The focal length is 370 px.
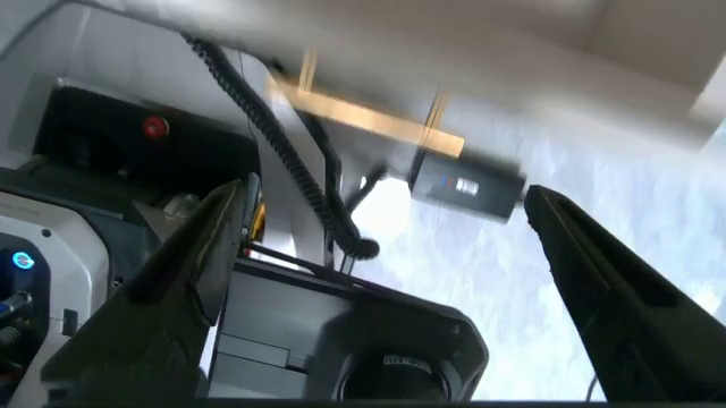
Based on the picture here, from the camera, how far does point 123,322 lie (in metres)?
0.068

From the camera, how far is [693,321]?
0.072 meters

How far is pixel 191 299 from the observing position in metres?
0.082

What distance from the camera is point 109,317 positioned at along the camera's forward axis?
0.226ft

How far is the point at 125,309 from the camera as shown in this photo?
0.071 meters

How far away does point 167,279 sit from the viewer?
79mm

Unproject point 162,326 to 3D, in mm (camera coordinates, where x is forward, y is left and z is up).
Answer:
(70, 38, -24)

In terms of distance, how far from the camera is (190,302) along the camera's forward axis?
8.2 centimetres

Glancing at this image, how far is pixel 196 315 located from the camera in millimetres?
86

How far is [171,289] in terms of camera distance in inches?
3.01
